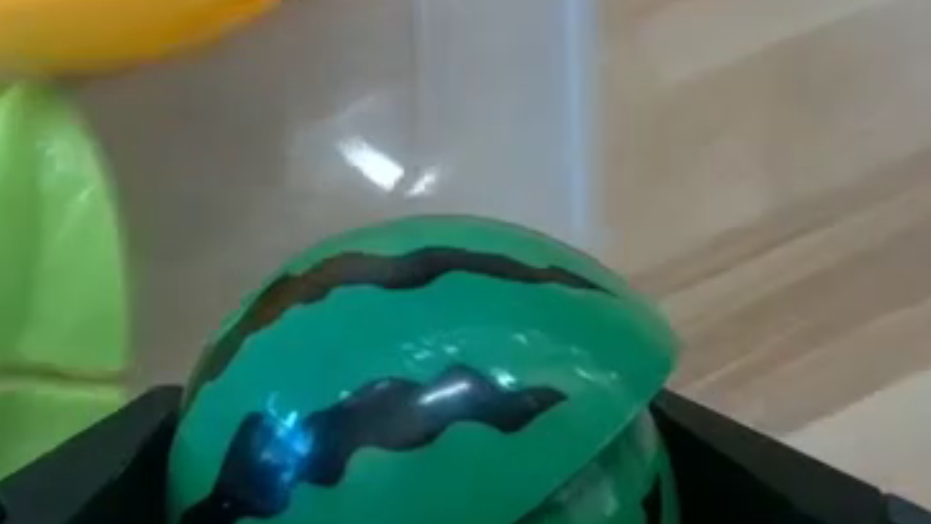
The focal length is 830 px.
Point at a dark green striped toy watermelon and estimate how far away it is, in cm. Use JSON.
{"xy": [425, 504], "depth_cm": 7.0}
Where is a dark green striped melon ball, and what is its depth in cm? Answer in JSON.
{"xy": [436, 366], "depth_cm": 7.3}
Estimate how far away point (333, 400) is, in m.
0.073
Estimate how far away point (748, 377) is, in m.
0.192
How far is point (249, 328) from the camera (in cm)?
8.3
